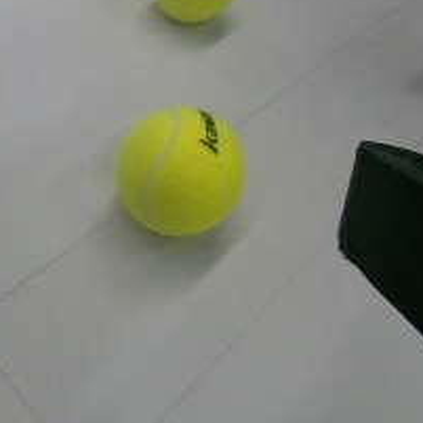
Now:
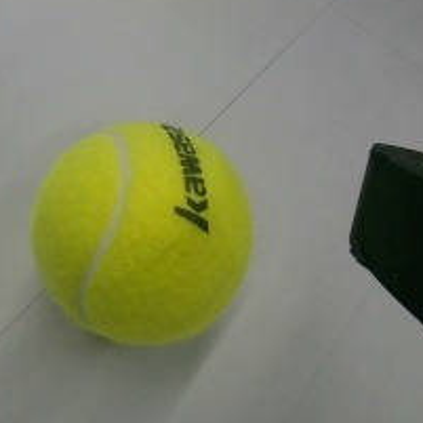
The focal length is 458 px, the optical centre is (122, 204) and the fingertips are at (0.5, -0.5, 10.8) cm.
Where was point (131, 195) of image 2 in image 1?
[177, 132]
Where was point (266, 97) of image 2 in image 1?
[264, 123]
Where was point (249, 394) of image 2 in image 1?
[242, 287]
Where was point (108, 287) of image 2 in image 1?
[161, 178]
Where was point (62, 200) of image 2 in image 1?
[139, 137]
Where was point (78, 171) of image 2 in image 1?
[148, 123]
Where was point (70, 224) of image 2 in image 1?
[145, 146]
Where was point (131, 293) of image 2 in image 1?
[174, 182]
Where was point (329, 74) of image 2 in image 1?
[309, 113]
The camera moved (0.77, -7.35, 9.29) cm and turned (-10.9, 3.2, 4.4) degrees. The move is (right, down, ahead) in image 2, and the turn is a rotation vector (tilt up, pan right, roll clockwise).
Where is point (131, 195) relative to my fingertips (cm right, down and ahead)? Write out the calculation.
Match in image 1: (177, 132)
Lens distortion: small
Without the rotation = (177, 132) rotated by (10.9, -3.2, -4.4) degrees = (144, 36)
Disparity in y = 36 − 195 = -159 px
Pixels from centre = 36 − 204 = -168 px
Depth = (focal length × move down − pixels from centre × move ahead) ÷ disparity = (458 × (-7.35) − (-168) × 9.29) ÷ (-159) = (-3366.3 − (-1560.72)) ÷ (-159) = -1805.58 ÷ (-159) = 11.4 cm
Right of the camera = (x − centre x) × depth ÷ focal length = (131 − 122) × 11.4 ÷ 458 = 0.2 cm
Down from the camera = (y − centre y) × depth ÷ focal length = (195 − 204) × 11.4 ÷ 458 = -0.2 cm
From the fingertips = (right, down, depth) − fingertips = (0.2, -0.2, 11.4) − (0.5, -0.5, 10.8) = (-0.3, 0.3, 0.6) cm
Between the fingers? maybe
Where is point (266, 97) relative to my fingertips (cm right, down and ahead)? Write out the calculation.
Match in image 1: (264, 123)
Lens distortion: small
Without the rotation = (264, 123) rotated by (10.9, -3.2, -4.4) degrees = (233, 21)
Disparity in y = 21 − 97 = -76 px
Pixels from centre = 21 − 204 = -183 px
Depth = (focal length × move down − pixels from centre × move ahead) ÷ disparity = (458 × (-7.35) − (-183) × 9.29) ÷ (-76) = (-3366.3 − (-1700.07)) ÷ (-76) = -1666.23 ÷ (-76) = 21.9 cm
Right of the camera = (x − centre x) × depth ÷ focal length = (266 − 122) × 21.9 ÷ 458 = 6.9 cm
Down from the camera = (y − centre y) × depth ÷ focal length = (97 − 204) × 21.9 ÷ 458 = -5.1 cm
From the fingertips = (right, down, depth) − fingertips = (6.9, -5.1, 21.9) − (0.5, -0.5, 10.8) = (6.4, -4.6, 11.1) cm
Between the fingers? no
